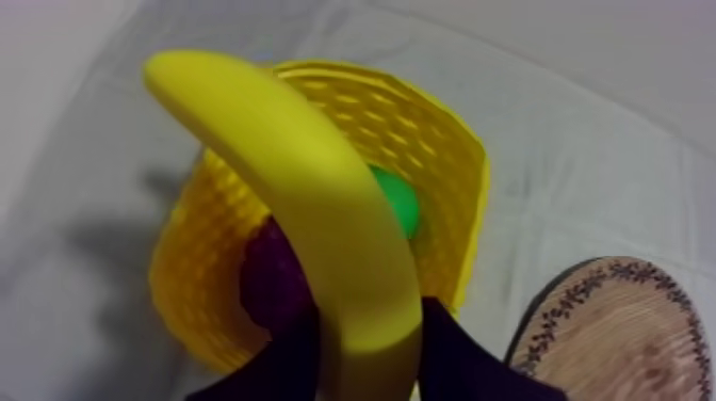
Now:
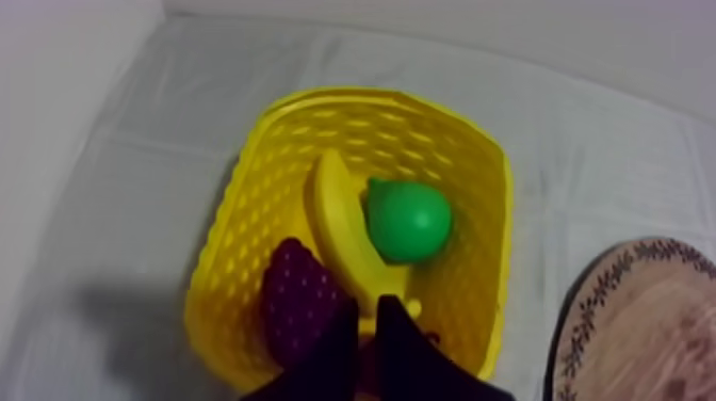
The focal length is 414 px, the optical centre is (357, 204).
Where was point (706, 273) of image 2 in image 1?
[678, 304]
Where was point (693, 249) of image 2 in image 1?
[669, 277]
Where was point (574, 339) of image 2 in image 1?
[532, 348]
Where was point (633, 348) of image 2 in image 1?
[590, 366]
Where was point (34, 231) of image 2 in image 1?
[19, 169]
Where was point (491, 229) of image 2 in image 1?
[462, 226]
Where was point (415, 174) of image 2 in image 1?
[397, 157]
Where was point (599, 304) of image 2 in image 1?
[563, 316]
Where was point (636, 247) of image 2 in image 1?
[611, 266]
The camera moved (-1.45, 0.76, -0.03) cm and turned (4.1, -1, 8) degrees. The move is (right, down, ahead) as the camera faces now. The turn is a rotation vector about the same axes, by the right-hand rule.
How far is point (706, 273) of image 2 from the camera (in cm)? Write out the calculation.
Match in image 1: (678, 304)
Lens distortion: too large to triangulate
Depth by eye ≈ 34.9 cm
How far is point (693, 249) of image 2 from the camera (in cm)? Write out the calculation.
Match in image 1: (669, 277)
Lens distortion: too large to triangulate
Depth by eye ≈ 37.2 cm
